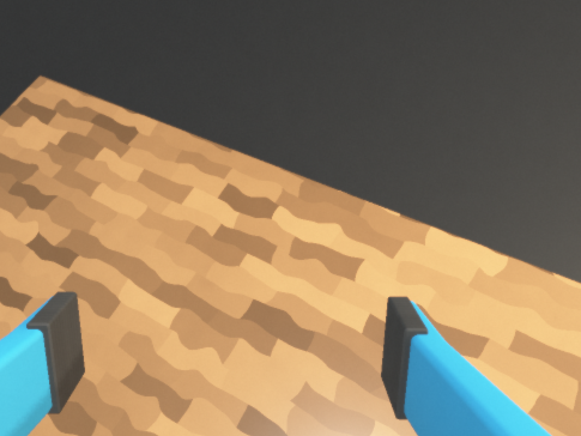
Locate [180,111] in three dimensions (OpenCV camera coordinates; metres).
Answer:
(-0.311, -0.298, 1.450)

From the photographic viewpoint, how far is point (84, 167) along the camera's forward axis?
0.520m

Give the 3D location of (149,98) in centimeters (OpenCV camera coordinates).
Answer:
(-41.2, -34.7, 149.7)

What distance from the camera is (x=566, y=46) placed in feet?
4.480

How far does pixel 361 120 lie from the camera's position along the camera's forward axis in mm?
1338

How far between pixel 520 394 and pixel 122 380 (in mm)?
289

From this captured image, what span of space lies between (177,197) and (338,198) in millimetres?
150

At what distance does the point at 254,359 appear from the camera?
392 mm

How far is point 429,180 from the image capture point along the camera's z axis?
1.216 metres

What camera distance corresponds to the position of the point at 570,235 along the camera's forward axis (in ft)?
3.603

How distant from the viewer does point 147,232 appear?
1.531ft

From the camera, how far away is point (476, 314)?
0.387 m

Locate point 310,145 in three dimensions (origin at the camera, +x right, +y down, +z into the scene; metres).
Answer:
(0.050, -0.183, 1.319)

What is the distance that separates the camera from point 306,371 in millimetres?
382
